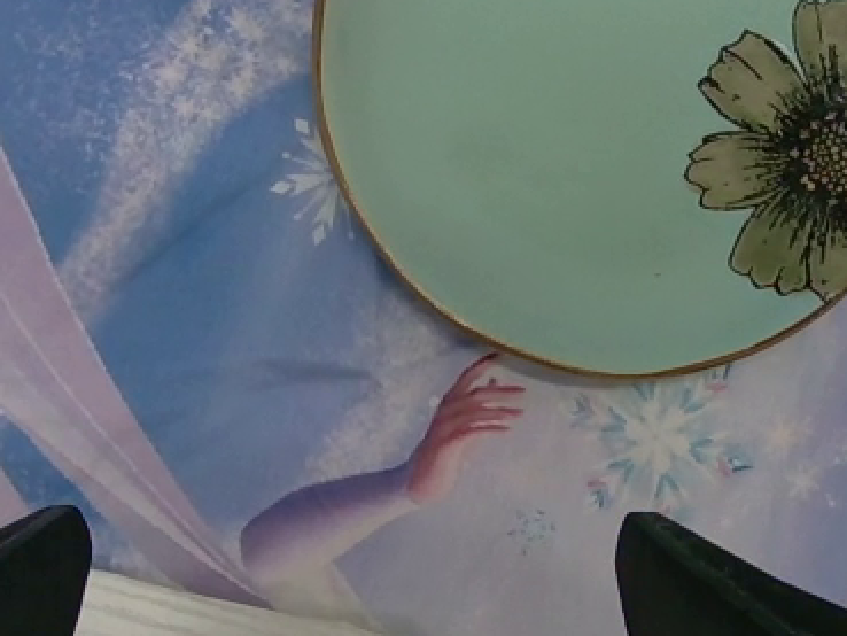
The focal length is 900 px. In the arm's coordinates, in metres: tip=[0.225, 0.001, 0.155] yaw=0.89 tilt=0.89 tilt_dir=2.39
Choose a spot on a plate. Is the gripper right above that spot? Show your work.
Plate: pixel (632, 90)
Where the gripper would land: (329, 480)
Gap right in the picture: about 0.096 m
Gap up in the picture: about 0.126 m
Picture right, in the arm's axes = (cos(yaw), sin(yaw)) = (cos(0.89), sin(0.89)) = (0.629, 0.777)
Picture up, in the arm's axes = (-sin(yaw), cos(yaw)) = (-0.777, 0.629)
Move = gap right * picture right + gap up * picture up = 0.096 * (0.629, 0.777) + 0.126 * (-0.777, 0.629) = (-0.038, 0.154) m
New position = tip + move = (0.225, 0.001) + (-0.038, 0.154) = (0.187, 0.155) m
Distance to move = sqrt((-0.038)^2 + 0.154^2) = 0.159 m
Lined up (within 0.02 m)? 0.159 >= 0.02, so no
